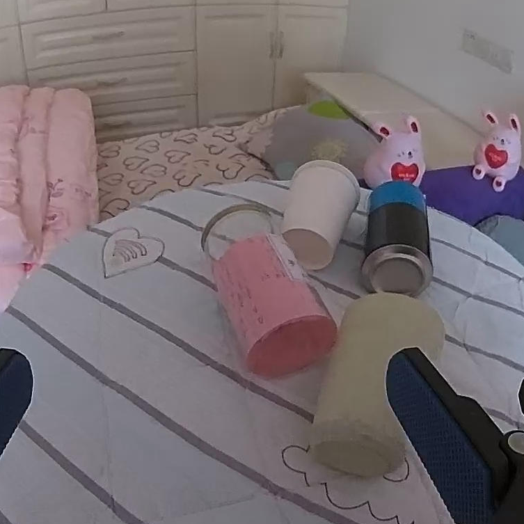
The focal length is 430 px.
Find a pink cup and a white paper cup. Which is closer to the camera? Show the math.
Pink cup: pixel (283, 328), depth: about 25.8 cm
White paper cup: pixel (321, 205), depth: about 37.0 cm
Compare the depths: 25.8 < 37.0
Answer: pink cup
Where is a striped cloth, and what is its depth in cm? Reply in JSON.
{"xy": [155, 519], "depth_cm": 20.3}
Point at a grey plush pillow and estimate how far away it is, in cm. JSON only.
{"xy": [306, 133], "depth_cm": 127.1}
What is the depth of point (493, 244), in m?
0.400
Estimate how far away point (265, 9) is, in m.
1.771
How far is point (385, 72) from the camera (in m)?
1.684
